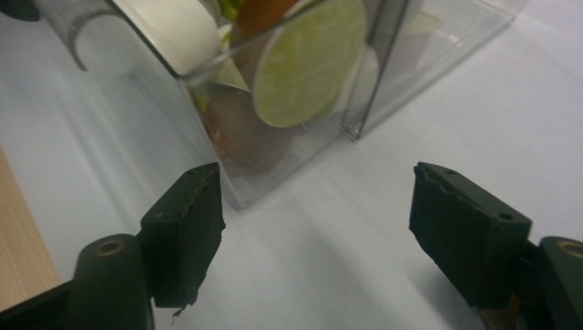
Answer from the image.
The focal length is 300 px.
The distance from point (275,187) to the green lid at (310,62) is 8.1 cm.
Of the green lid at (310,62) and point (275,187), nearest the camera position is the green lid at (310,62).
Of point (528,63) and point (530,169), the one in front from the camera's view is point (530,169).
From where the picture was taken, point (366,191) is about 16.7 cm away.
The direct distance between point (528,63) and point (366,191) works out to 17.2 cm.
